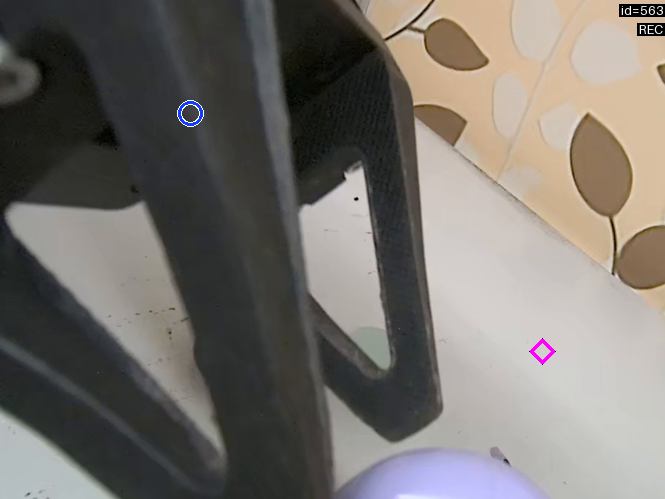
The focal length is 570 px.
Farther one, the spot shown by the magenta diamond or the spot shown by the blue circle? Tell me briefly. The spot shown by the magenta diamond is deeper.
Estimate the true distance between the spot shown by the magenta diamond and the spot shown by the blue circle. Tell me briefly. About 45.5 cm.
